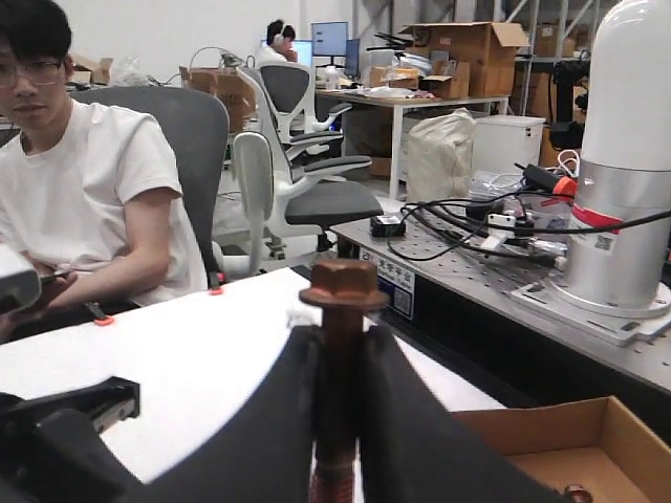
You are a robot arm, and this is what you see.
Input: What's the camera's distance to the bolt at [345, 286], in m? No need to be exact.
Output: approx. 0.1 m
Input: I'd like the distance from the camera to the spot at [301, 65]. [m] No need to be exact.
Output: approx. 3.3 m
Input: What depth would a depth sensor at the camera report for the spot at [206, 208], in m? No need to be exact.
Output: approx. 1.2 m
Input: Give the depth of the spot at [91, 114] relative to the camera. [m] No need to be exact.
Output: approx. 1.0 m
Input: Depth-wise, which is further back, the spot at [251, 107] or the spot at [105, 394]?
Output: the spot at [251, 107]
